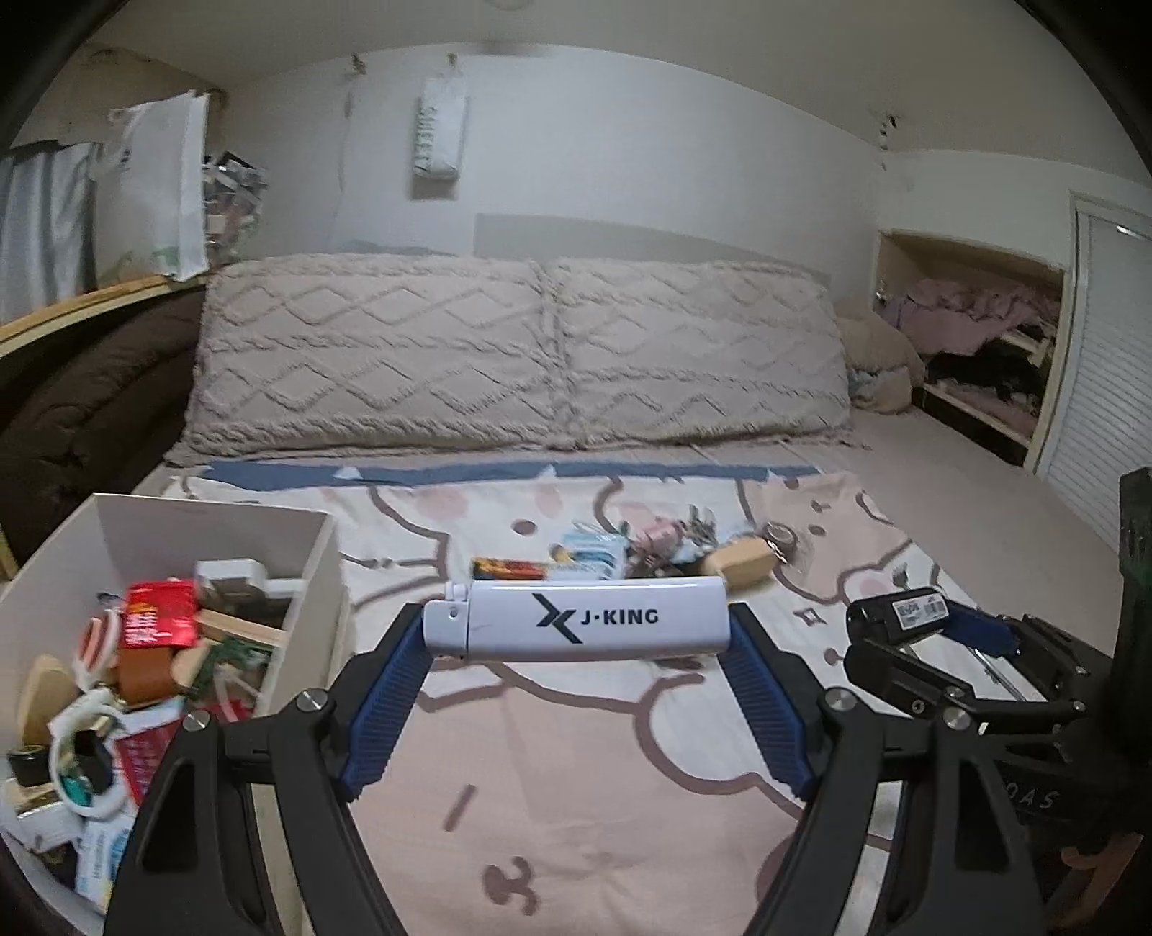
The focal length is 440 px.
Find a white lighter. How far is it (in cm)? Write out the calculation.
Pixel: (633, 618)
Edges: (575, 582), (576, 659)
Apparent size = sqrt((576 - 575)^2 + (659 - 582)^2) = 77 px
Real size: about 1.9 cm
Depth = focal length * real size / apparent size = 440 * 1.9 / 77 = 10.9 cm
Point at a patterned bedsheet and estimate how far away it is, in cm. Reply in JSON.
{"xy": [541, 798], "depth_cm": 21.6}
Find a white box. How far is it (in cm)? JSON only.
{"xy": [189, 528], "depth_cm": 25.0}
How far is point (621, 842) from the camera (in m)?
0.190
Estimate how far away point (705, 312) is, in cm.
77.9
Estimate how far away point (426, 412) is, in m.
0.628
